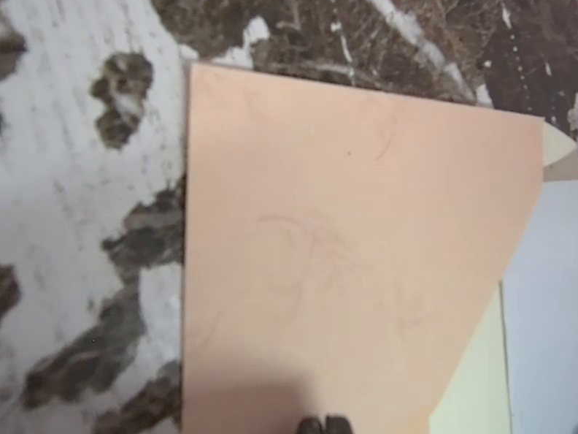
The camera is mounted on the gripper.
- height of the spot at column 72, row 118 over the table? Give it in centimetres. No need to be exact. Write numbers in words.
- zero centimetres
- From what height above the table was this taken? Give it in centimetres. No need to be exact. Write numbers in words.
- eight centimetres
